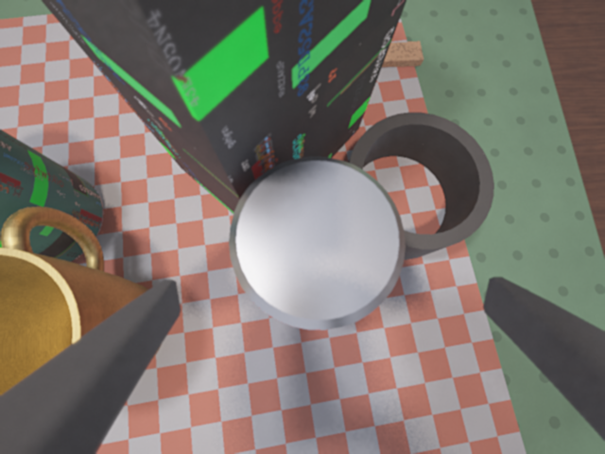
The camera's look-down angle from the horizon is 76 deg.
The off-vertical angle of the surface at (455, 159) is 0 deg.
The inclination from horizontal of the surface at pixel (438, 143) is 90 deg.
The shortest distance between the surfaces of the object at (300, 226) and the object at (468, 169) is 5 millimetres.
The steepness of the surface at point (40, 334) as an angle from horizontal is 84 deg.
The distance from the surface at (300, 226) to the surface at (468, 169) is 148 millimetres.
